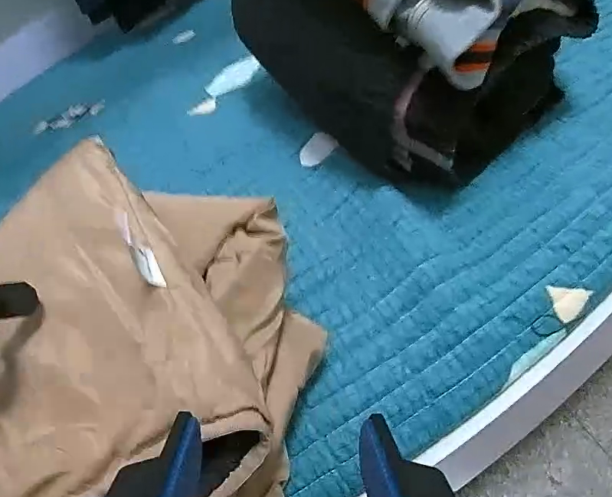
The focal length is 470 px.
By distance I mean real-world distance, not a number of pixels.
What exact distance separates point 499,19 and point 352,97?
12.5cm

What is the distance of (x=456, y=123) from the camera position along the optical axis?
1.092 ft

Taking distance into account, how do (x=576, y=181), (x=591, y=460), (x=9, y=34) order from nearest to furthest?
(x=576, y=181), (x=591, y=460), (x=9, y=34)

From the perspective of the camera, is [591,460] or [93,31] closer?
[591,460]

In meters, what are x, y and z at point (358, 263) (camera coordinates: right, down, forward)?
(0.036, 0.010, 0.321)

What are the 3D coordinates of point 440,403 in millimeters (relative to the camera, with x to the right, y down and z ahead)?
(78, 86, 251)

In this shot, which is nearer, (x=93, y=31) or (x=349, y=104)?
(x=349, y=104)

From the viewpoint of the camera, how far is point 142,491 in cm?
8.2

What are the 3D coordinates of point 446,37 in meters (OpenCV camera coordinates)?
(0.092, -0.139, 0.278)

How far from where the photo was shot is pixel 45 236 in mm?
250

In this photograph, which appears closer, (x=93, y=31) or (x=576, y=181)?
(x=576, y=181)

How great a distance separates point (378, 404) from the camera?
0.830ft

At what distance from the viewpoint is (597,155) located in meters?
0.330

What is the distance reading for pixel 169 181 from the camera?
462mm

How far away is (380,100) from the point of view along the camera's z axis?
1.053 ft

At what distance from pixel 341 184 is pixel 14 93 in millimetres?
1020

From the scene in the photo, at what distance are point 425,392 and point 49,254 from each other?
0.230m

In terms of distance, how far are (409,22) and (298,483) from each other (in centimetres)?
29.2

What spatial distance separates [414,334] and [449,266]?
0.056 meters

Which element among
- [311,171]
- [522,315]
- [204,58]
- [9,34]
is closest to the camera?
[522,315]

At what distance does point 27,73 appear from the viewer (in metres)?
1.004

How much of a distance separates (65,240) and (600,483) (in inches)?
26.72

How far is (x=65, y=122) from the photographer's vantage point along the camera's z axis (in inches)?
27.23
